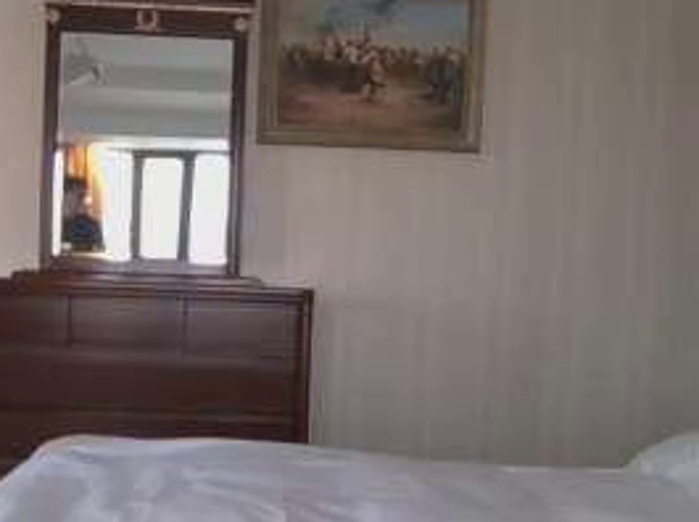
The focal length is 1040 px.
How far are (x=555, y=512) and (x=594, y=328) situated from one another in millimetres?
2564

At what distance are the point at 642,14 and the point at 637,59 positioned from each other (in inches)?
6.40

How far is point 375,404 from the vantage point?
148.02 inches

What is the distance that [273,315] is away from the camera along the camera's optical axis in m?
3.255

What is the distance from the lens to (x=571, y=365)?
385.0cm

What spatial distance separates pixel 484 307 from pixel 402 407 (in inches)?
18.50

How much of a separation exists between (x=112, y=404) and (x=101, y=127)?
102.0 centimetres

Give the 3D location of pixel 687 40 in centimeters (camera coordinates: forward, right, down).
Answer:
(391.6, 122.2, -79.5)

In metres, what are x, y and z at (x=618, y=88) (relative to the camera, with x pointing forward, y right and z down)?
(3.884, 0.970, -0.620)

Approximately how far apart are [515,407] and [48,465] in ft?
8.360

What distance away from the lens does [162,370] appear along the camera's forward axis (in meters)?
3.200

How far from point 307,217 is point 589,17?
1255 mm

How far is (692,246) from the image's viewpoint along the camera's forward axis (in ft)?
12.827

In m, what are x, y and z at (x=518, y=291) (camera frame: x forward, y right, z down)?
(3.831, 0.609, 0.116)

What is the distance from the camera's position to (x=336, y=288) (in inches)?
147.66

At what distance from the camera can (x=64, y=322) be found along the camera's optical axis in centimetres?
316.8

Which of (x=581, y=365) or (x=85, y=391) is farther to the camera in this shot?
(x=581, y=365)

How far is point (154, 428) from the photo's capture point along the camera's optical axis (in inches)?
125.45

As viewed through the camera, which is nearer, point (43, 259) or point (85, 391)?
point (85, 391)

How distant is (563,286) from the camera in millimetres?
3851

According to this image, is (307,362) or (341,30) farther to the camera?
(341,30)
